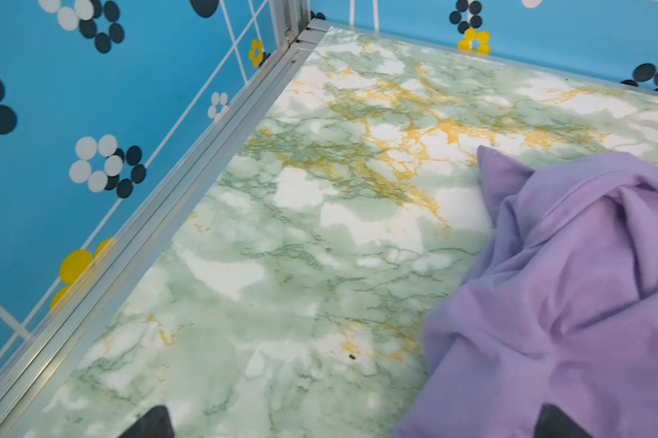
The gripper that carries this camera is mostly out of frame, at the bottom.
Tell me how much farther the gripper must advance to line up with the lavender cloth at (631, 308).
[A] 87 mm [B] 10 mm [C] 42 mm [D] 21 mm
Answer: [A]
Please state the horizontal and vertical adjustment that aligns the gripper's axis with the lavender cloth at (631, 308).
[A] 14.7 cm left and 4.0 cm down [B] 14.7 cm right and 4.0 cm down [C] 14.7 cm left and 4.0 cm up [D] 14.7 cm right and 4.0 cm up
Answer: [B]
